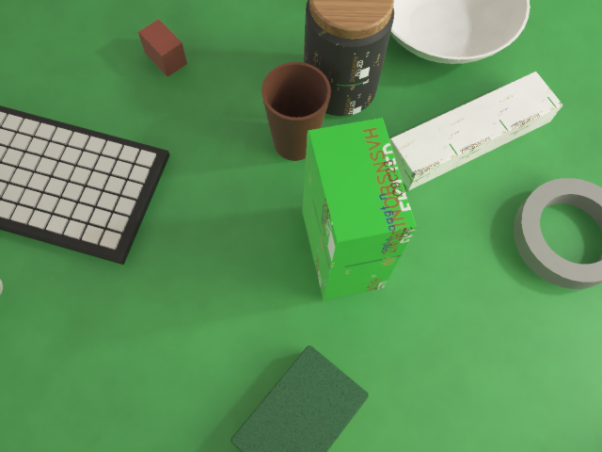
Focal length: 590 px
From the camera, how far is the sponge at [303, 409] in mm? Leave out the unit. 522
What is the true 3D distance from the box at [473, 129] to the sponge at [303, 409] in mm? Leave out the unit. 334
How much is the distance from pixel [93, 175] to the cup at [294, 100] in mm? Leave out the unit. 223
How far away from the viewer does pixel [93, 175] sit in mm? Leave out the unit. 614
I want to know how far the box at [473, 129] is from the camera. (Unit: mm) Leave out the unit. 625
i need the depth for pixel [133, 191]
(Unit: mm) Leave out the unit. 608
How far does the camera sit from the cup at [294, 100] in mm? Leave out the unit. 622
